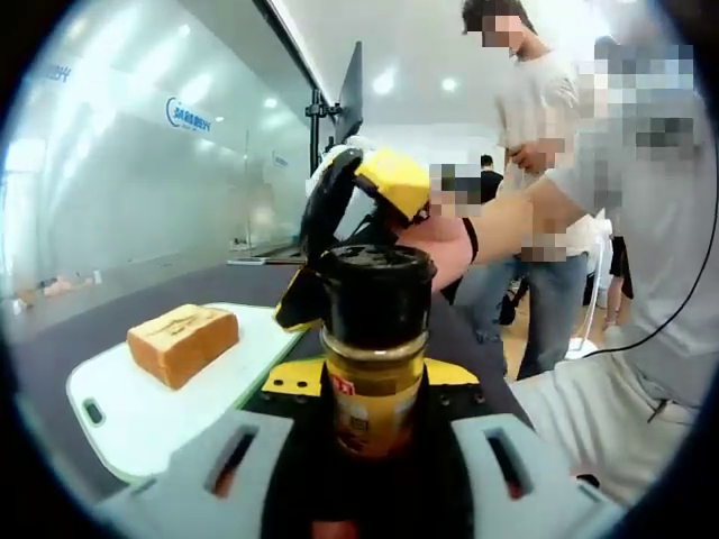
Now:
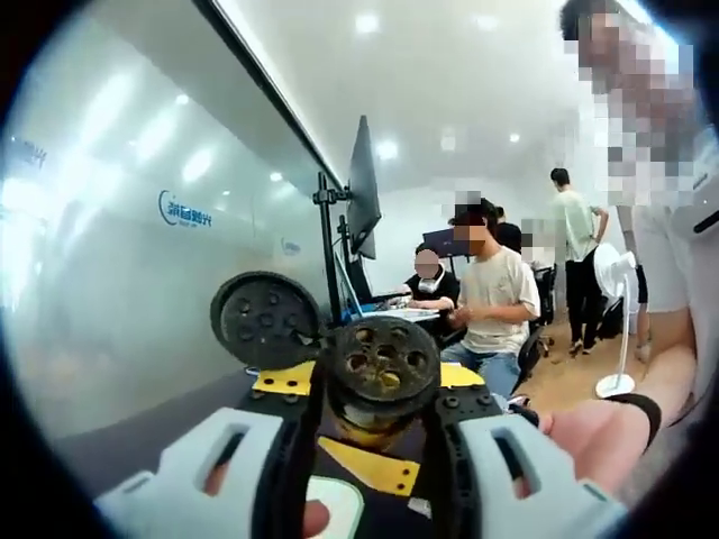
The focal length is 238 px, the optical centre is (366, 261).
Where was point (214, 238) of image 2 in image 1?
[211, 143]
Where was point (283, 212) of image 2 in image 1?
[276, 128]
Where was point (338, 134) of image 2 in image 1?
[337, 63]
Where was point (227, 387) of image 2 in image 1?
[209, 272]
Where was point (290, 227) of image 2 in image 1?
[281, 142]
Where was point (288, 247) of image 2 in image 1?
[277, 160]
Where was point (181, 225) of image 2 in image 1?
[183, 127]
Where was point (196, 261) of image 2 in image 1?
[193, 159]
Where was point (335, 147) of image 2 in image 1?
[333, 75]
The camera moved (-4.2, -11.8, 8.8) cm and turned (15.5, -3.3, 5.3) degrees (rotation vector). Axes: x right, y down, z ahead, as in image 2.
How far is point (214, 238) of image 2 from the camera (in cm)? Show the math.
Match in image 1: (211, 143)
Lens distortion: too large to triangulate
Depth by eye ≈ 70.9 cm
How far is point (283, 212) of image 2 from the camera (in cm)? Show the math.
Match in image 1: (276, 128)
Lens distortion: too large to triangulate
Depth by eye ≈ 130.1 cm
